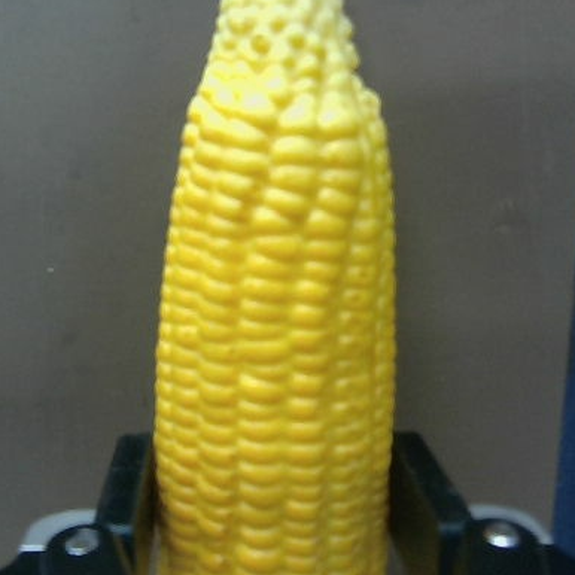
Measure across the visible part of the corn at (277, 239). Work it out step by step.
Physical size ≈ 3.8 cm
Edges: (168, 237), (391, 242)
Size in the image = √((391 − 168)² + (242 − 237)²) = 223 px
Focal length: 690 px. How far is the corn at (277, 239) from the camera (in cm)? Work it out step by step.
Distance from the camera = focal length × physical size ÷ size in the image = 690 × 3.8 ÷ 223 = 11.8 cm
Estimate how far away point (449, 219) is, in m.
0.15
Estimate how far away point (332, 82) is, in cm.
10.9
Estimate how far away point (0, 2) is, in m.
0.15
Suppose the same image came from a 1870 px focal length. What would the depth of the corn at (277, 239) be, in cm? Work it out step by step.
Distance from the camera = focal length × physical size ÷ size in the image = 1870 × 3.8 ÷ 223 = 31.9 cm
